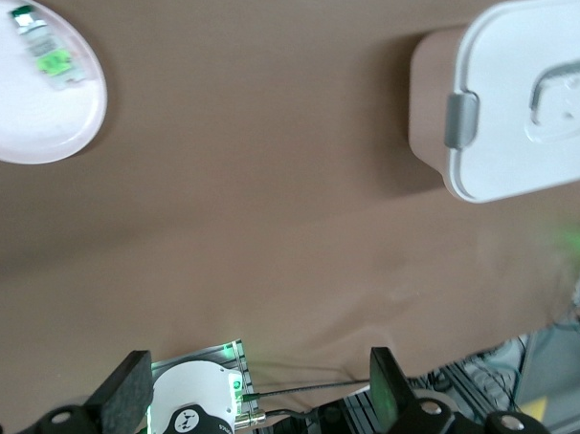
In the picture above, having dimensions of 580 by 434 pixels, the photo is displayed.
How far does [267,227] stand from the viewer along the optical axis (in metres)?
0.604

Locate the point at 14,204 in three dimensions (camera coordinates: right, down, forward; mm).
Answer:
(-363, -17, 482)

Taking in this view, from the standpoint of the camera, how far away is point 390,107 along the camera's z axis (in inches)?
22.65

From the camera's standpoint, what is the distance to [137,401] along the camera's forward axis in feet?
0.439

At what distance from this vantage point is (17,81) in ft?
1.400

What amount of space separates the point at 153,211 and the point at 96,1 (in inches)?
10.58

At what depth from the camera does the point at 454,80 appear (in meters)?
0.429

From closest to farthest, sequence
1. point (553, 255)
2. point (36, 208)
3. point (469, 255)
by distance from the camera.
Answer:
point (36, 208), point (469, 255), point (553, 255)

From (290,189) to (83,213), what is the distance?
0.300m

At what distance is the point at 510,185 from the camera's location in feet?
1.699

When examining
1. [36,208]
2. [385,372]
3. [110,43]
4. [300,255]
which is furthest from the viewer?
[300,255]

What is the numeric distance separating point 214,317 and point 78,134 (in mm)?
364

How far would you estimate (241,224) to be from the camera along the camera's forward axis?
0.588 m

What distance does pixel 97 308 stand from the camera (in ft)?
1.899

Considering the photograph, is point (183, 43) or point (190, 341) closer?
point (183, 43)

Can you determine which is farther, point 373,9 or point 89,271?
point 89,271

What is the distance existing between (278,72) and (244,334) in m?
0.457

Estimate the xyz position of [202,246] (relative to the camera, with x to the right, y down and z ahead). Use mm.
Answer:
(-138, 46, 585)

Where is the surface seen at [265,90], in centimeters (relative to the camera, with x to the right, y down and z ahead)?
(-3.4, -17.5, 51.2)

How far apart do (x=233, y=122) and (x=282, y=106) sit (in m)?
0.075

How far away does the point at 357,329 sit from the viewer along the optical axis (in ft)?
2.498

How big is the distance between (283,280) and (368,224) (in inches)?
7.11

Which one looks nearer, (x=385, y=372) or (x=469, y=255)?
(x=385, y=372)
